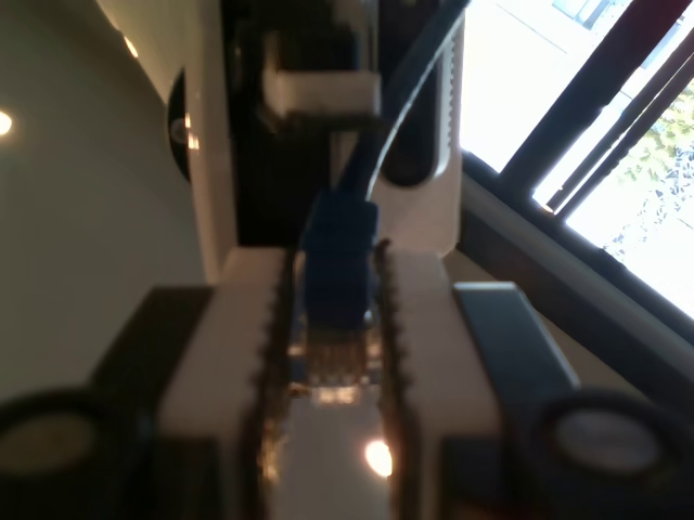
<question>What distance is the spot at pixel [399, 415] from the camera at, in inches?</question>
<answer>2.9 in</answer>
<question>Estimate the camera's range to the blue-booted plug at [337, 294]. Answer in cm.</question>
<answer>11.2 cm</answer>
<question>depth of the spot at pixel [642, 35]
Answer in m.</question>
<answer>2.325 m</answer>
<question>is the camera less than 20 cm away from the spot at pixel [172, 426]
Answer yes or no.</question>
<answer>yes</answer>
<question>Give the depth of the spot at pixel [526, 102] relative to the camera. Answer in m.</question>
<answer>2.369 m</answer>
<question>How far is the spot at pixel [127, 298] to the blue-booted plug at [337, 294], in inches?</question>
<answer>76.8 in</answer>
